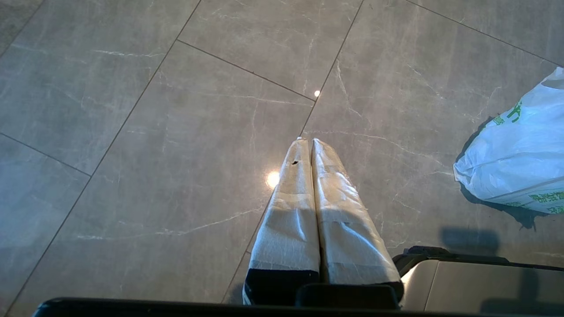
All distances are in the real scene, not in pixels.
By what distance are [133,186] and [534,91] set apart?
918mm

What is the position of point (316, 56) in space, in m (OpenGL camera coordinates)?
(0.099, 0.301, -0.806)

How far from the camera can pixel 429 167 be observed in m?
0.76

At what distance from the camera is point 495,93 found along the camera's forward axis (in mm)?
811

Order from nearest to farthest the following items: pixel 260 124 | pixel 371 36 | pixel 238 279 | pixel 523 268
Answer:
pixel 523 268
pixel 238 279
pixel 260 124
pixel 371 36

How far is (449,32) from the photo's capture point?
845 millimetres

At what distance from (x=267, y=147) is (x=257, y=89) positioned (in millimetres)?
165

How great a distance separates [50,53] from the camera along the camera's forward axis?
2.512 ft

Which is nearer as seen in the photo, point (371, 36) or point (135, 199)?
point (135, 199)

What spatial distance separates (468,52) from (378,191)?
1.669 ft

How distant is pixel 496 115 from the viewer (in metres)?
0.79

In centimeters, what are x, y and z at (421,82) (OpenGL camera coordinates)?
(39.6, 23.0, -80.6)

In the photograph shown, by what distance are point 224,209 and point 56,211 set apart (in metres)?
0.40

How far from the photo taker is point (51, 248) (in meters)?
0.68

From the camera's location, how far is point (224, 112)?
757mm

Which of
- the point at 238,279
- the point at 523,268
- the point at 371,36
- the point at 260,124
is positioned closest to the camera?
the point at 523,268

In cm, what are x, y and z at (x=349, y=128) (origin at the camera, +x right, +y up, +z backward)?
(18.1, 9.4, -76.7)

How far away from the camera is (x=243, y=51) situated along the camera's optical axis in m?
0.80

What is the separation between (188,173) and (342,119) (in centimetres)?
42.7

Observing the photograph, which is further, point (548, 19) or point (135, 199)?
point (548, 19)

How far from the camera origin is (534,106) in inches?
22.40

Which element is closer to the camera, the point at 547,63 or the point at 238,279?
the point at 238,279

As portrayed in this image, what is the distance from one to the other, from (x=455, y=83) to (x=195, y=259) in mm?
848
